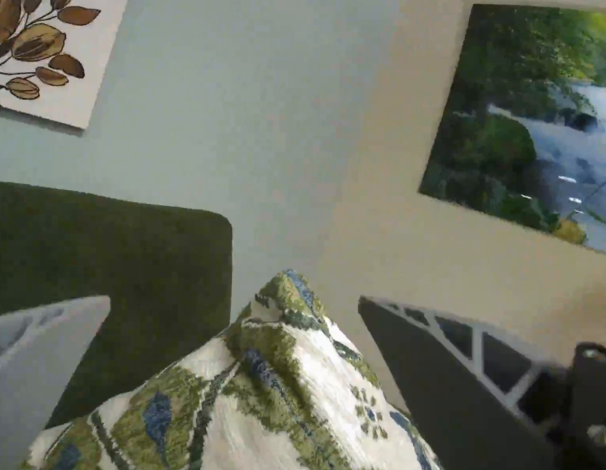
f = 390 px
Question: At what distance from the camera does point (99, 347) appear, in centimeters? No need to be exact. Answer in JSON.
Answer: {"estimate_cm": 57}

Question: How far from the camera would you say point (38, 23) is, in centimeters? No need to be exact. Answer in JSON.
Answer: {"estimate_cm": 64}

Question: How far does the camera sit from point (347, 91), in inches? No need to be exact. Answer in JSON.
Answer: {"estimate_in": 62}

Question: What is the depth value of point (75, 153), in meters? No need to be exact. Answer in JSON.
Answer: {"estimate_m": 0.83}

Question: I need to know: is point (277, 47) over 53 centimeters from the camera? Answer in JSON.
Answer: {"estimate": true}

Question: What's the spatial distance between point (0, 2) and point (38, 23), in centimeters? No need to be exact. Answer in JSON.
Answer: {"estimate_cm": 9}

